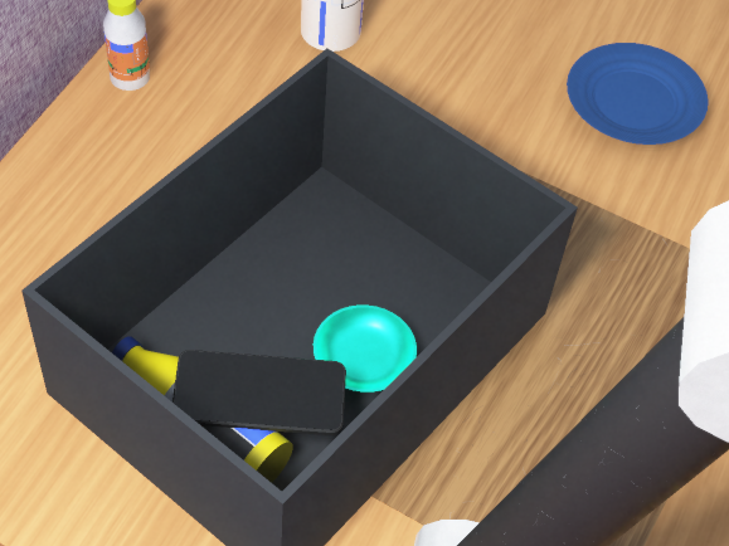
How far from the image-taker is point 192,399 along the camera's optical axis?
119.4cm

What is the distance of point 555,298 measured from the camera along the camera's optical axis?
54.05 inches

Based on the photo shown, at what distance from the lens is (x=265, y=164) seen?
1344 mm

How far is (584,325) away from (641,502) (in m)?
0.565

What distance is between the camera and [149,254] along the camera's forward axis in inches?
49.56

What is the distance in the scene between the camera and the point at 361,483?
3.862 ft

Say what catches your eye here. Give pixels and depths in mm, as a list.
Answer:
- phone (261, 391): 1204 mm
- plate (637, 93): 1548 mm
- bowl (365, 345): 1316 mm
- bottle (126, 40): 1448 mm

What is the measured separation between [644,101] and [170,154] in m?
0.540

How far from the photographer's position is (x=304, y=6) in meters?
1.530

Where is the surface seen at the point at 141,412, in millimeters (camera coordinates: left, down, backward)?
(187, 117, -1117)

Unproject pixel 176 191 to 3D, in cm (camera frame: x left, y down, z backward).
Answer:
(17.4, -7.5, -123.3)

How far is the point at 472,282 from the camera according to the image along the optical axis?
4.510 feet

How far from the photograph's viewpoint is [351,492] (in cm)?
116.7

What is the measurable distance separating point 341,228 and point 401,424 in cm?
30.3

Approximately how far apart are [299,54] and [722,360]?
99.1cm
